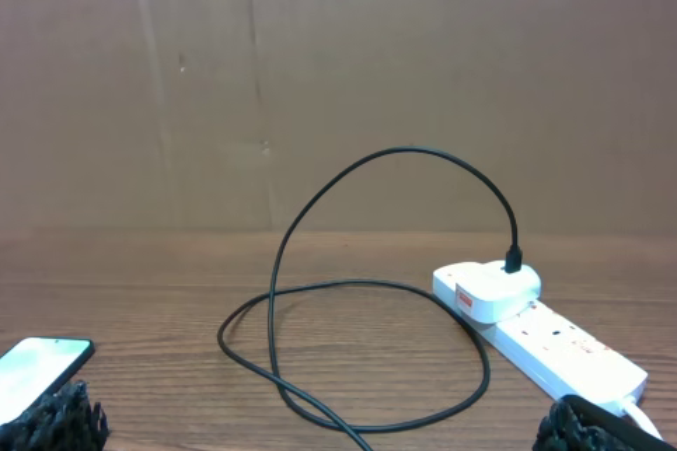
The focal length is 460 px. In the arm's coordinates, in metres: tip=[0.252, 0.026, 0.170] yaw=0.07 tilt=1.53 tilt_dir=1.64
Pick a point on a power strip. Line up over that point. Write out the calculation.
Power strip: at (575, 366)
Where the gripper would land: below the picture
Error right in the picture ≈ 0.171 m
Error up in the picture ≈ 0.190 m
Picture right, in the arm's axes = (cos(yaw), sin(yaw)) = (cos(0.07), sin(0.07)) = (0.998, 0.070)
Picture up, in the arm's axes = (-sin(yaw), cos(yaw)) = (-0.070, 0.998)
Move = error right * picture right + error up * picture up = 0.171 * (0.998, 0.070) + 0.190 * (-0.070, 0.998) = (0.157, 0.202) m
New position = tip + move = (0.252, 0.026) + (0.157, 0.202) = (0.409, 0.228) m
Length of the move = sqrt(0.157^2 + 0.202^2) = 0.256 m
Lined up already (within 0.02 m)? 0.256 >= 0.02, so no
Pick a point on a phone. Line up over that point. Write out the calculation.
Phone: at (38, 364)
Where the gripper would land: below the picture
Error right in the picture ≈ -0.262 m
Error up in the picture ≈ 0.233 m
Picture right, in the arm's axes = (cos(yaw), sin(yaw)) = (cos(0.07), sin(0.07)) = (0.998, 0.070)
Picture up, in the arm's axes = (-sin(yaw), cos(yaw)) = (-0.070, 0.998)
Move = error right * picture right + error up * picture up = -0.262 * (0.998, 0.070) + 0.233 * (-0.070, 0.998) = (-0.278, 0.214) m
New position = tip + move = (0.252, 0.026) + (-0.278, 0.214) = (-0.026, 0.240) m
Length of the move = sqrt((-0.278)^2 + 0.214^2) = 0.351 m
Lined up already (within 0.02 m)? 0.351 >= 0.02, so no
